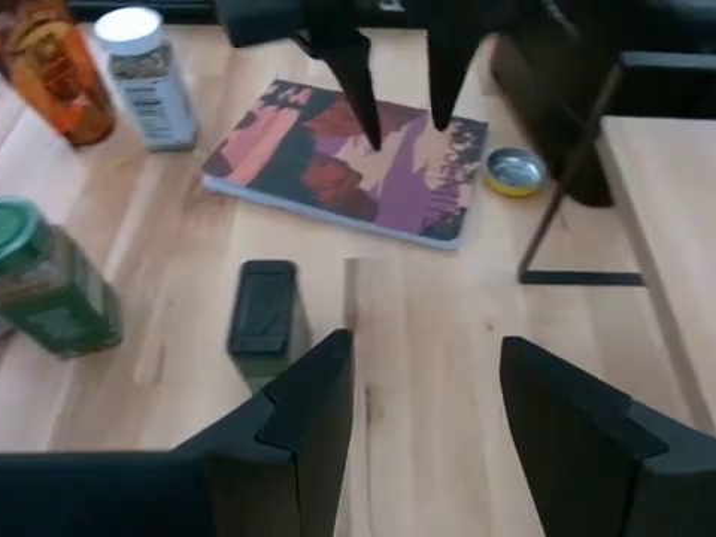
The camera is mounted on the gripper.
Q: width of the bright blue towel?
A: not found
Q: is the small yellow-rimmed tin over 3 centimeters wide
Return a boolean.
A: true
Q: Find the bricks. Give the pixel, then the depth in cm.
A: not in frame
